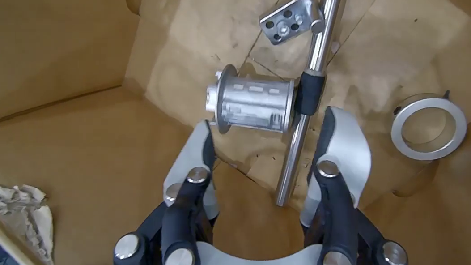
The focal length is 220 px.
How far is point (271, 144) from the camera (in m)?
0.217
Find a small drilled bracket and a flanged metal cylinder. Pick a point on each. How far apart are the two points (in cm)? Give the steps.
Small drilled bracket: at (298, 14), depth ≈ 15.2 cm
Flanged metal cylinder: at (262, 104), depth ≈ 15.8 cm
Gap in the image plane ≈ 7.0 cm
Depth gap = 15.8 - 15.2 = 0.6 cm
Total distance = √(gap in the image plane² + depth gap²) = √(7.0² + 0.6²) = 7.0 cm
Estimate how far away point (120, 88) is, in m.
0.240
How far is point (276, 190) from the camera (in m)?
0.216
